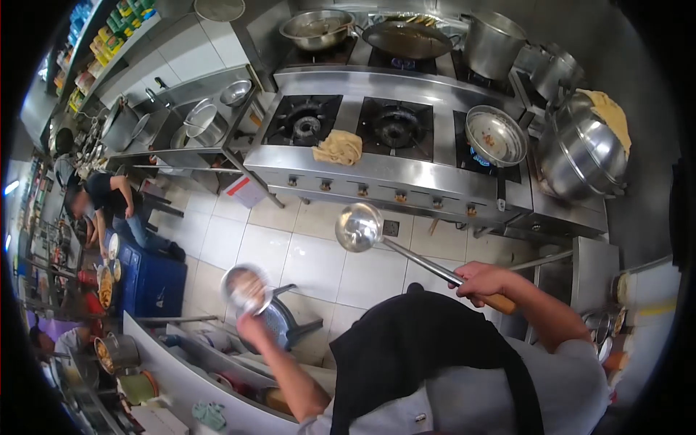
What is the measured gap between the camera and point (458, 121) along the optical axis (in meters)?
0.797

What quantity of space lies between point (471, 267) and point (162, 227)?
2.527 metres

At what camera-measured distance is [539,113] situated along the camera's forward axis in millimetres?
659

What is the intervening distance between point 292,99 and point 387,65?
0.486 metres

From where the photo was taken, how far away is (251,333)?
1.526ft

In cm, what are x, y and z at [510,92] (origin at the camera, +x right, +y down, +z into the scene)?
(74.7, -56.7, 69.9)

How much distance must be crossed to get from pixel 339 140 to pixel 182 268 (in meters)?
1.772

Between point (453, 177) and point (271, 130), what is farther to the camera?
point (271, 130)

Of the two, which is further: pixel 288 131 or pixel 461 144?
pixel 288 131

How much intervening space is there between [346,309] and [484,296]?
112.9 cm

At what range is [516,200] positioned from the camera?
0.805 meters

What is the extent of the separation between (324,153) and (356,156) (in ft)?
0.396

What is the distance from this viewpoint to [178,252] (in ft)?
5.036

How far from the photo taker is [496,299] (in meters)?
0.324

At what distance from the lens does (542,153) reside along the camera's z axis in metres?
0.690

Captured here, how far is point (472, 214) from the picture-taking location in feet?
2.697

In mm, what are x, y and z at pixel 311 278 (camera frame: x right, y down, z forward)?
(-243, 425, 1463)

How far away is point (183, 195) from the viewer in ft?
5.862

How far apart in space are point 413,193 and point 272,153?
1.924 ft

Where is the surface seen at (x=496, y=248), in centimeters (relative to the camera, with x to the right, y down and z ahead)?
(105.2, 23.1, 130.9)
